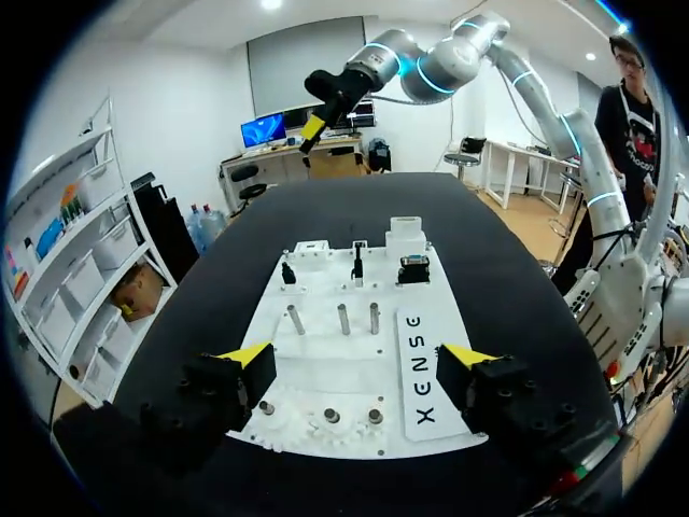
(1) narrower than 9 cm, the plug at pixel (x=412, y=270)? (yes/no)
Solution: Yes.
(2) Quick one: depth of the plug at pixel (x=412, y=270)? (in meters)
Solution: 0.267 m.
